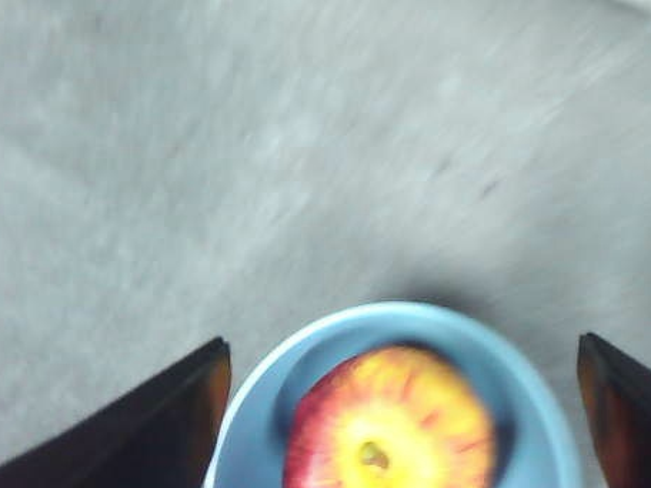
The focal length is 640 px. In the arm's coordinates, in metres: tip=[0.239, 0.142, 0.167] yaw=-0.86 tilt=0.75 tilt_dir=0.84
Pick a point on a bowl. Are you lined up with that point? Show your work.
Bowl: at (544, 434)
Spot straight below the gripper: (436, 397)
Offset right in the image ≈ 0.036 m
Offset up in the image ≈ -0.011 m
Image right, in the arm's axes = (cos(yaw), sin(yaw)) = (cos(-0.86), sin(-0.86)) = (0.652, -0.758)
Image up, in the arm's axes = (-sin(yaw), cos(yaw)) = (0.758, 0.652)
Move = offset right × image right + offset up × image up = 0.036 × (0.652, -0.758) + (-0.011) × (0.758, 0.652) = (0.015, -0.034) m
Target = tip + move = (0.239, 0.142) + (0.015, -0.034) = (0.254, 0.108) m
Distance to move = √(0.015² + (-0.034)²) = 0.037 m
Lined up (within 0.02 m)? 0.037 ≥ 0.02, so no
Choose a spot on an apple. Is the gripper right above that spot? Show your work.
Apple: at (386, 460)
Spot straight below the gripper: (436, 397)
Offset right in the image ≈ -0.016 m
Offset up in the image ≈ -0.019 m
Image right, in the arm's axes = (cos(yaw), sin(yaw)) = (cos(-0.86), sin(-0.86)) = (0.652, -0.758)
Image up, in the arm's axes = (-sin(yaw), cos(yaw)) = (0.758, 0.652)
Move = offset right × image right + offset up × image up = -0.016 × (0.652, -0.758) + (-0.019) × (0.758, 0.652) = (-0.025, 0.000) m
Target = tip + move = (0.239, 0.142) + (-0.025, 0.000) = (0.214, 0.142) m
Distance to move = √((-0.025)² + 0.000²) = 0.025 m
Lined up (within 0.02 m)? 0.025 ≥ 0.02, so no
